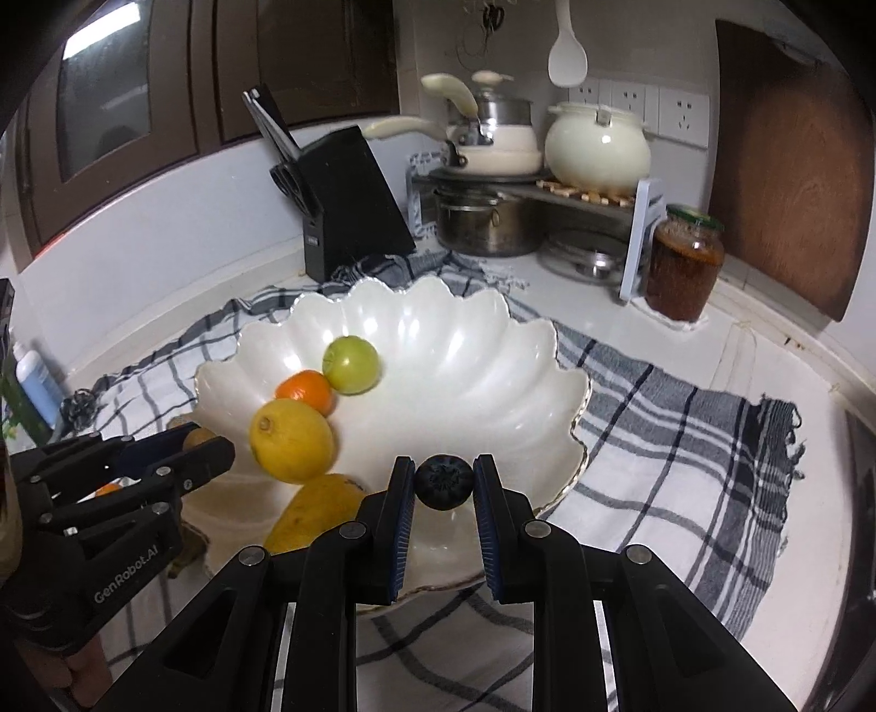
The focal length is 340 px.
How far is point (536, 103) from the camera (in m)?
0.459
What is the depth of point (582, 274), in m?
0.474
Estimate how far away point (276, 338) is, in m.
0.283
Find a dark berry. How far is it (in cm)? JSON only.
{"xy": [444, 482], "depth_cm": 11.3}
